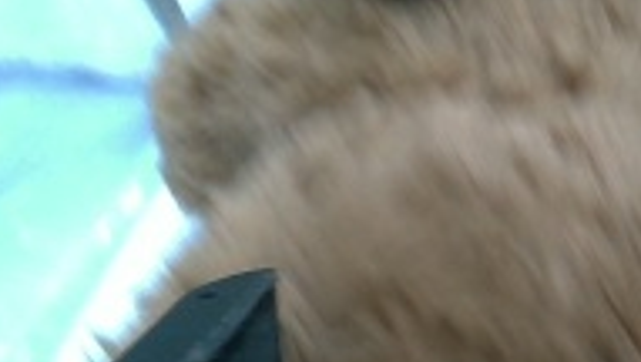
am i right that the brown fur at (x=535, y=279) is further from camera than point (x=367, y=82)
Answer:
No.
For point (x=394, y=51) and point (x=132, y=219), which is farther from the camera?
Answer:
Point (x=132, y=219).
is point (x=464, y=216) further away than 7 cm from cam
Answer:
Yes.
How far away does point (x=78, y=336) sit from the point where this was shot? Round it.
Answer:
~26 cm.
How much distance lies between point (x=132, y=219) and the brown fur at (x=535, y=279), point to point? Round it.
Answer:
~22 cm.
